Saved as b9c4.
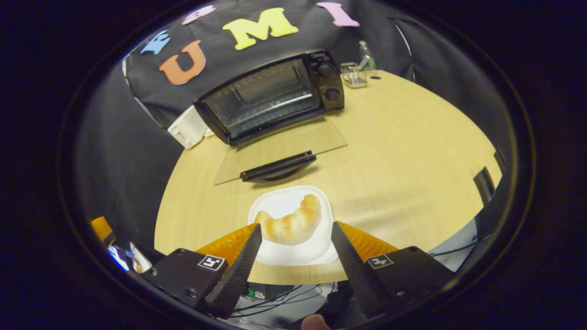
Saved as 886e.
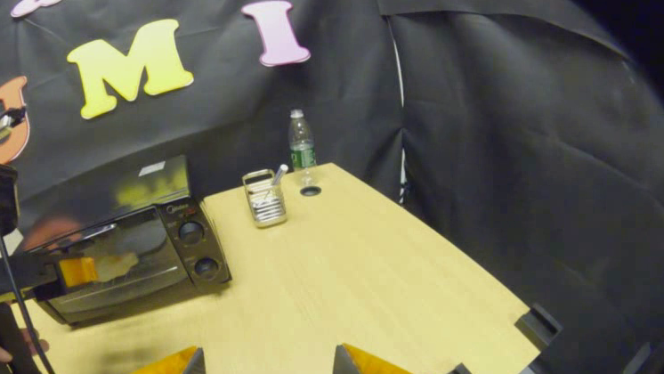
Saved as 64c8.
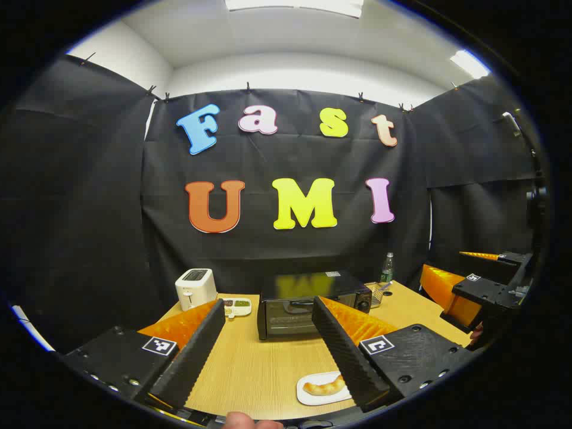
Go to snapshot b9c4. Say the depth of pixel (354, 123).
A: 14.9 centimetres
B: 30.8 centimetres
B
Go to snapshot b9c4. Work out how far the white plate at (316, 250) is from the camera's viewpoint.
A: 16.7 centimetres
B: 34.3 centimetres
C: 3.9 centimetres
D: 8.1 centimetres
A
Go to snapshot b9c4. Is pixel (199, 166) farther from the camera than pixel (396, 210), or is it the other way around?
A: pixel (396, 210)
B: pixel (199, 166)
B
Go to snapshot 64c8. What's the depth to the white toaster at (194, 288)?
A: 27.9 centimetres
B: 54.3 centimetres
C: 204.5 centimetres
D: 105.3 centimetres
B
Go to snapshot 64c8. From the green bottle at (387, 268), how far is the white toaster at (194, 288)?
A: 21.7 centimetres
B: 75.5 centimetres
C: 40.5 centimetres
B
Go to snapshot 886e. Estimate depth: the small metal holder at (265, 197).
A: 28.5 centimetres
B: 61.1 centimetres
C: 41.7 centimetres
B
